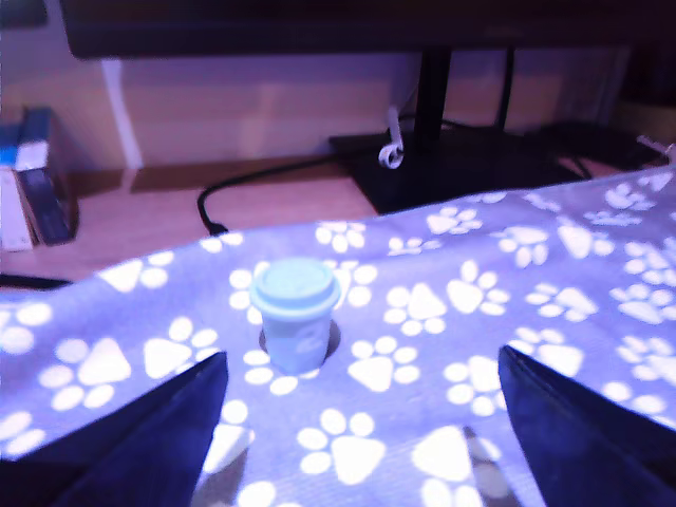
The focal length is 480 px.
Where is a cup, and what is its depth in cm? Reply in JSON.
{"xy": [297, 293], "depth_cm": 18.0}
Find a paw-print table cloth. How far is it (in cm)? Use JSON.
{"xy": [560, 274], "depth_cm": 26.5}
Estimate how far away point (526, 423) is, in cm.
10.9
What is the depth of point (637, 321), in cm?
23.4
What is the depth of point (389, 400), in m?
0.188
